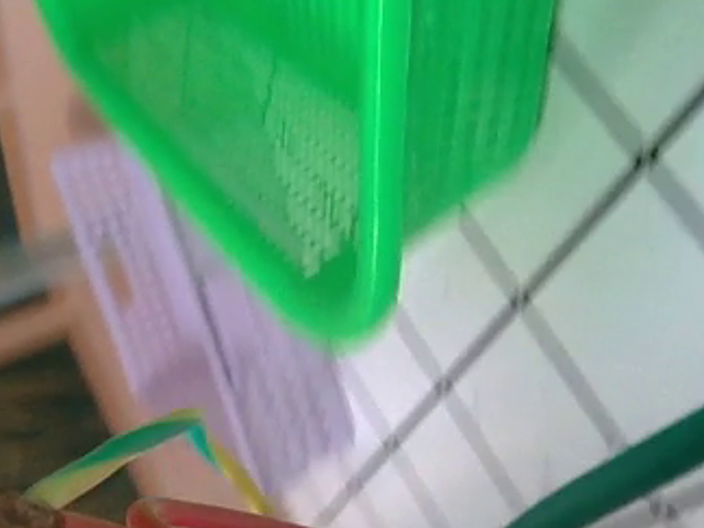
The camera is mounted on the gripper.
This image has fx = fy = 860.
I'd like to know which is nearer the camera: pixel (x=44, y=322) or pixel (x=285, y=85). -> pixel (x=285, y=85)
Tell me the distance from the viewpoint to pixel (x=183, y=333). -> about 83.9 cm
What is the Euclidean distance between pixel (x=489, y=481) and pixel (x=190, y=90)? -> about 25.7 cm
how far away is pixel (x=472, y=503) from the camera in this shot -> about 47.6 cm
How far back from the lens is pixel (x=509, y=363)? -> about 39.8 cm
